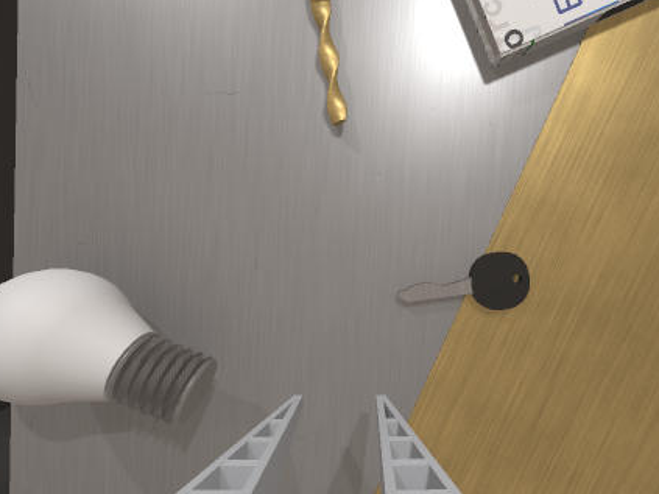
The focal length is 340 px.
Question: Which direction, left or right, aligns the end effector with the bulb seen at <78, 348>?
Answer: left

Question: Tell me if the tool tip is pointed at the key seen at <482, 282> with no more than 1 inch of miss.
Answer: no

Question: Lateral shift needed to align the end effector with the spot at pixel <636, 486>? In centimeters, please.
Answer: right: 12.9 centimeters

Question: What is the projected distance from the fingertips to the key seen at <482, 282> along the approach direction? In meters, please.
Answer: 0.013 meters

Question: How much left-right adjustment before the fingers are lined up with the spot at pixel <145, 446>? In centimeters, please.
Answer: left: 8.7 centimeters

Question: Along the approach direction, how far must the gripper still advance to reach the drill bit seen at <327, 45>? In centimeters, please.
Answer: 1.2 centimeters

